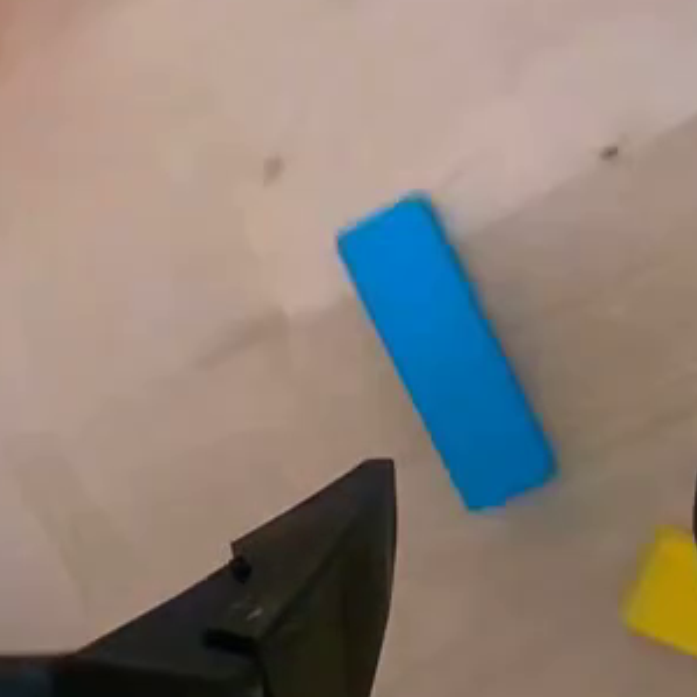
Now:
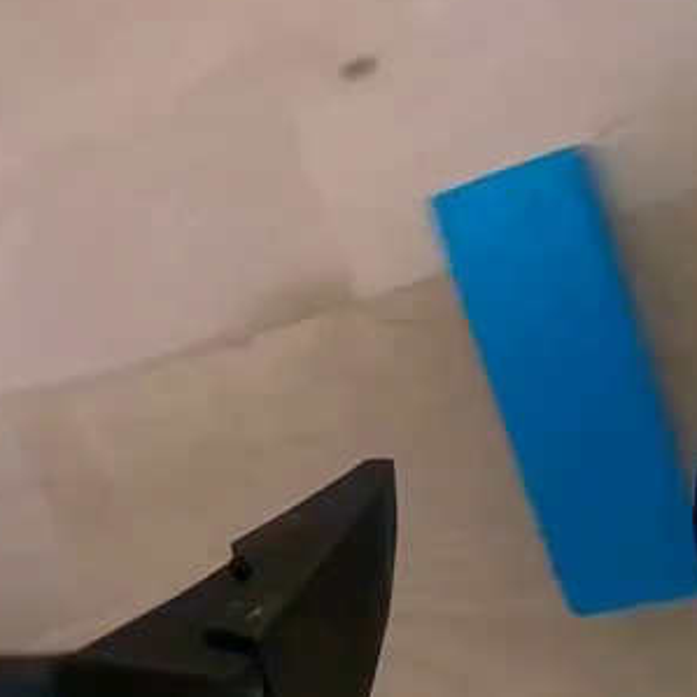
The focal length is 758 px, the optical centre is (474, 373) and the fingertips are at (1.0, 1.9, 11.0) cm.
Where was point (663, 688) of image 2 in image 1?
[540, 563]
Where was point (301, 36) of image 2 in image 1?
[235, 142]
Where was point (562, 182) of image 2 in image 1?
[415, 216]
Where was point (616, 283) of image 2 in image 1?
[465, 288]
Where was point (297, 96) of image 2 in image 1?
[233, 189]
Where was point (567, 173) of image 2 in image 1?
[417, 210]
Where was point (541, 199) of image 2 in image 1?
[403, 228]
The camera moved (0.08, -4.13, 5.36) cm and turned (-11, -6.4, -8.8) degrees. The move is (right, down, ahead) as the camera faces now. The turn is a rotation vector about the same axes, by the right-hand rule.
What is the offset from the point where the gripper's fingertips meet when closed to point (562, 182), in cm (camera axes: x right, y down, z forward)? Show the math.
In image 1: (415, 216)
Lens distortion: small
Without the rotation = (415, 216) rotated by (11, 6.4, 8.8) degrees = (537, 55)
Parallax in y = 55 − 182 = -127 px
Pixels from centre = 55 − 373 = -318 px
Depth = (focal length × move down − pixels from centre × move ahead) / parallax = (758 × (-4.13) − (-318) × 5.36) / (-127) = (-3130.54 − (-1704.48)) / (-127) = -1426.06 / (-127) = 11.2 cm
Right of the camera = (x − centre x) × depth / focal length = (562 − 474) × 11.2 / 758 = 1.3 cm
Down from the camera = (y − centre y) × depth / focal length = (182 − 373) × 11.2 / 758 = -2.8 cm
From the fingertips = (right, down, depth) − fingertips = (1.3, -2.8, 11.2) − (1.0, 1.9, 11.0) = (0.3, -4.7, 0.2) cm
If I closed now, would that point be between the fingertips? no
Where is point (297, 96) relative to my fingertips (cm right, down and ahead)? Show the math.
In image 1: (233, 189)
Lens distortion: small
Without the rotation = (233, 189) rotated by (11, 6.4, 8.8) degrees = (353, 2)
Parallax in y = 2 − 96 = -94 px
Pixels from centre = 2 − 373 = -371 px
Depth = (focal length × move down − pixels from centre × move ahead) / parallax = (758 × (-4.13) − (-371) × 5.36) / (-94) = (-3130.54 − (-1988.56)) / (-94) = -1141.98 / (-94) = 12.1 cm
Right of the camera = (x − centre x) × depth / focal length = (297 − 474) × 12.1 / 758 = -2.8 cm
Down from the camera = (y − centre y) × depth / focal length = (96 − 373) × 12.1 / 758 = -4.4 cm
From the fingertips = (right, down, depth) − fingertips = (-2.8, -4.4, 12.1) − (1.0, 1.9, 11.0) = (-3.8, -6.3, 1.1) cm
If I closed now, would that point be between the fingertips? no
